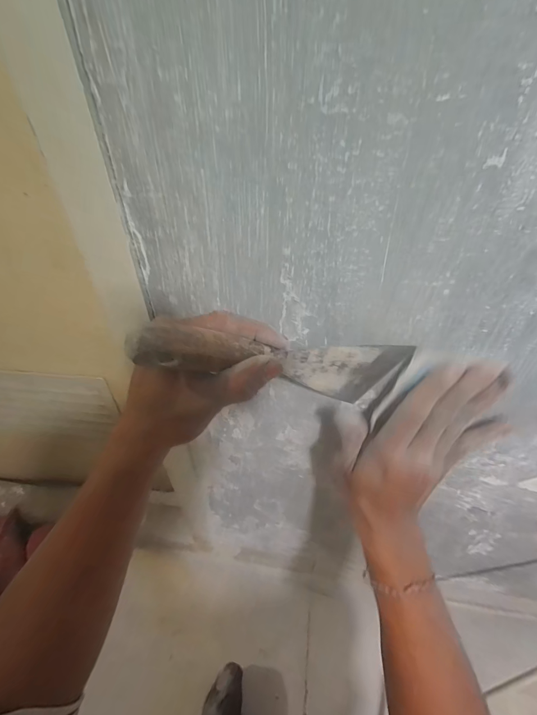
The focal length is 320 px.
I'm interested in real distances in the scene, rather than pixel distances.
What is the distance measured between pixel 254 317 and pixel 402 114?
0.13 meters

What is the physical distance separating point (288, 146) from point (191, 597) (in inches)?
27.17

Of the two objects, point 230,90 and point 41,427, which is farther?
point 41,427

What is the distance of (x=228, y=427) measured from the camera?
1.064 feet

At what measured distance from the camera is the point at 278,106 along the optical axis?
144 mm

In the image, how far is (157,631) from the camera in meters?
0.54

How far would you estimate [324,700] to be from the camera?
489mm

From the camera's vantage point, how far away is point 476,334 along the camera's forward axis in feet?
0.67

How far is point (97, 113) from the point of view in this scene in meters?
0.16

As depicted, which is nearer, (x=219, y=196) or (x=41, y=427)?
(x=219, y=196)

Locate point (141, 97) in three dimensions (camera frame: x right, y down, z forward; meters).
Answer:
(-0.060, -0.122, 0.152)

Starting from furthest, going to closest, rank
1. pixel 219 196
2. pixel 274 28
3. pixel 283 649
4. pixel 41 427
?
pixel 41 427 > pixel 283 649 > pixel 219 196 > pixel 274 28

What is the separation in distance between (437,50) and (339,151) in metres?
0.05

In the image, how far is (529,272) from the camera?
174 mm

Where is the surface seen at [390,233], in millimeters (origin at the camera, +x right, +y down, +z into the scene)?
(65, -66, 172)

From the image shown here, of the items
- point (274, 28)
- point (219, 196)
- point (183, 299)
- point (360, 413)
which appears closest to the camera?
point (274, 28)

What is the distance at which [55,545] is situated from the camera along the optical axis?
0.21m

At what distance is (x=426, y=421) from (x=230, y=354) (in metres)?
0.15

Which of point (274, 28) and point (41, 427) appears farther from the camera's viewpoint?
point (41, 427)

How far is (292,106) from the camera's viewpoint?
144 millimetres

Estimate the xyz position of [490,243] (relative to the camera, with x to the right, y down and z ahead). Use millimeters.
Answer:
(115, -59, 168)

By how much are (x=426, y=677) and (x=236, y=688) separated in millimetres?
344

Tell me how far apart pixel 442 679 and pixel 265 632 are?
1.275 feet
